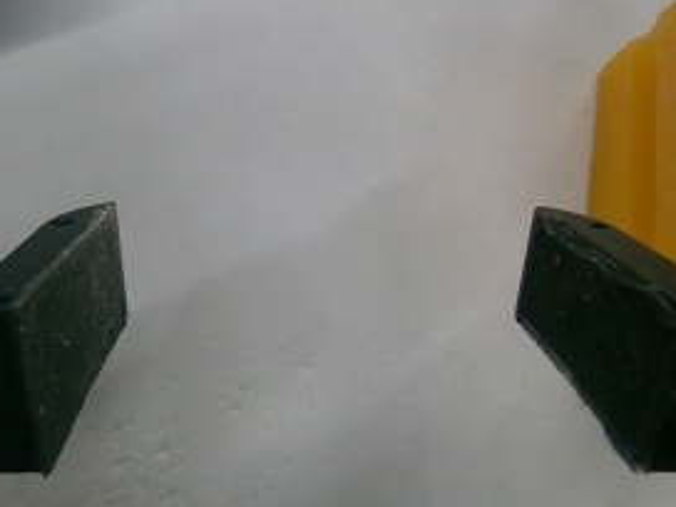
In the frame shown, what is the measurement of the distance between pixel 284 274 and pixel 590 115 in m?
0.123

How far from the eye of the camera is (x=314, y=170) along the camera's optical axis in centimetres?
15.0

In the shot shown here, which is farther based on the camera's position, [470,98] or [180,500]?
[470,98]

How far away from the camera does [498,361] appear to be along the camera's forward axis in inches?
5.63

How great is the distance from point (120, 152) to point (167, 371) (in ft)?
0.192

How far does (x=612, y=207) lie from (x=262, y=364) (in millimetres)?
110

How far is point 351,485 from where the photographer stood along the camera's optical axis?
121 mm

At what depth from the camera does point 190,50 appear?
6.06 inches

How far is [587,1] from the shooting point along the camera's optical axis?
21.3cm

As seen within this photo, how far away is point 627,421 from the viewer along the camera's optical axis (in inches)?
3.21

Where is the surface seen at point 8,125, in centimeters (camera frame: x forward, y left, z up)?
(13.0, 8.4, 3.3)

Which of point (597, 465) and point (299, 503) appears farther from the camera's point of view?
point (597, 465)

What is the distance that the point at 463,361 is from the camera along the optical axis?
0.140m

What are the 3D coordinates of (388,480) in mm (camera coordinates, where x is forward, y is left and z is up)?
(124, -11, -51)

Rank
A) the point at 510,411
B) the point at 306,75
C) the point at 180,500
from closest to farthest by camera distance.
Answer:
the point at 180,500
the point at 510,411
the point at 306,75

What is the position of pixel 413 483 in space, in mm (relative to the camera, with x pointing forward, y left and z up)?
(125, -17, -52)

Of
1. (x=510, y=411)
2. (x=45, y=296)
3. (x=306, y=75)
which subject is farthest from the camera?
(x=306, y=75)

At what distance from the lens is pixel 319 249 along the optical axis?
0.141m

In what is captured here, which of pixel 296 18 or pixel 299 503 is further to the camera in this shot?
pixel 296 18

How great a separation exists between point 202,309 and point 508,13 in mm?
154

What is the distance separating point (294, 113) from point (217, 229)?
1.74 inches

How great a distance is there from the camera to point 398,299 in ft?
0.465
